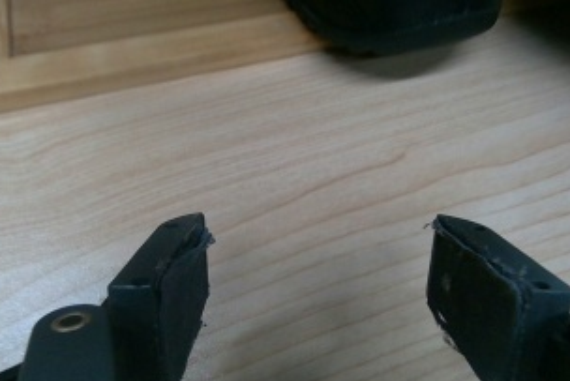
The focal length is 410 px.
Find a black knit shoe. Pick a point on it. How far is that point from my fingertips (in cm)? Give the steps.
Where the fingertips would meet: at (314, 248), depth ≈ 11.4 cm
Black knit shoe: at (377, 25), depth ≈ 16.4 cm
Ahead = object depth - fingertip depth = 16.4 - 11.4 = 5.0 cm
Right of the fingertips ≈ 3.0 cm
Down from the fingertips ≈ -8.7 cm
Total distance = sqrt(ahead^2 + right^2 + down^2) = sqrt(5.0^2 + 3.0^2 + (-8.7)^2) = 10.5 cm
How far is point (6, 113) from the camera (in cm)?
16.6
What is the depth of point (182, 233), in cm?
8.5
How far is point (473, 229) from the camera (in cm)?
8.7
